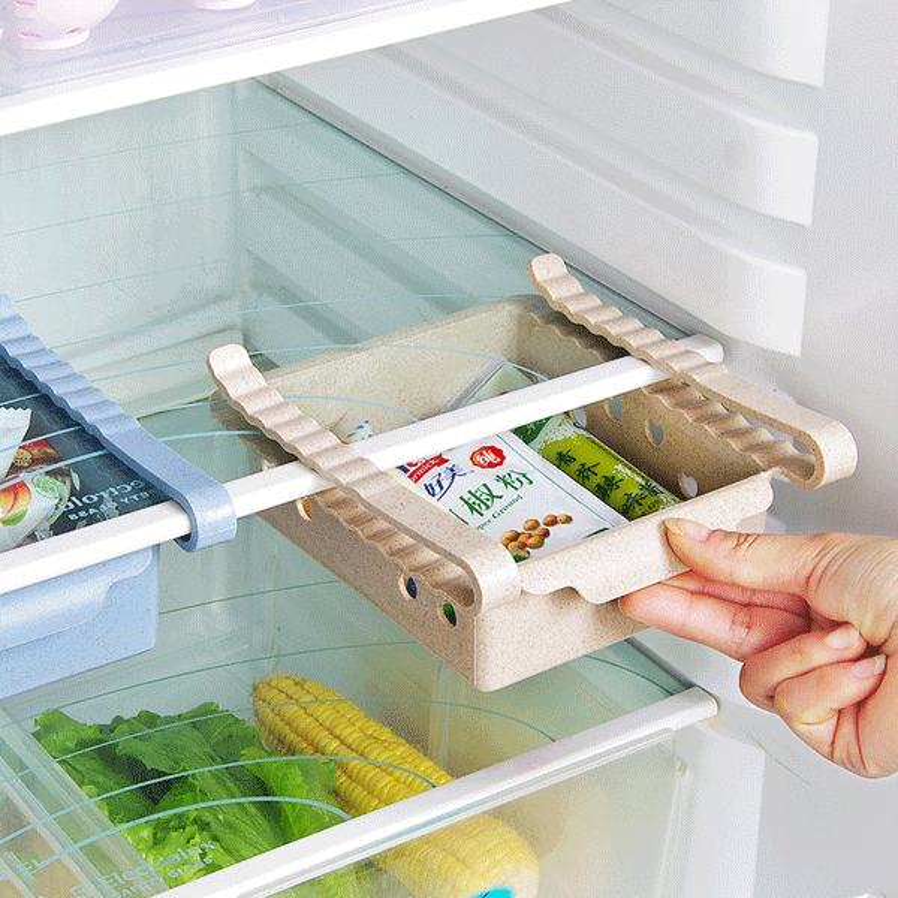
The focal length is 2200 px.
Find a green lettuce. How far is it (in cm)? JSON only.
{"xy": [196, 789], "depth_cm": 89.6}
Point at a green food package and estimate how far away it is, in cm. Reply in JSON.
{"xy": [596, 466], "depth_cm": 93.5}
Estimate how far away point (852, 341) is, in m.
0.890
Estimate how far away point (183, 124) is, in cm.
107.4
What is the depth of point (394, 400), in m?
0.962
